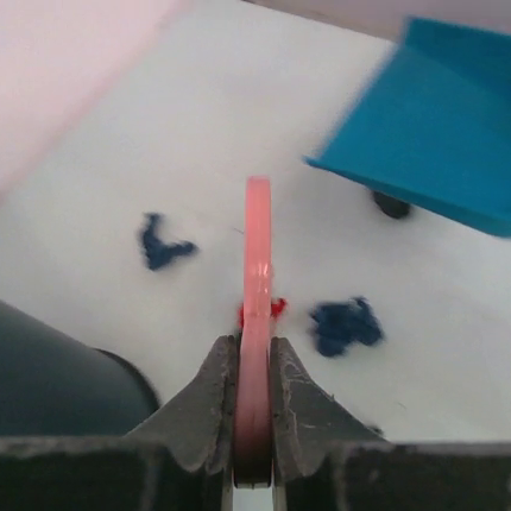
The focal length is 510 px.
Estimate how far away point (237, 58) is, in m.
0.565
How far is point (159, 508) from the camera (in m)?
0.032
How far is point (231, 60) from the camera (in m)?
0.568
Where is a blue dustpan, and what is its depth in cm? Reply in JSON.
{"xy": [478, 136], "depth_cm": 24.1}
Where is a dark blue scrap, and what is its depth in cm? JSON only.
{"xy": [345, 320], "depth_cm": 37.9}
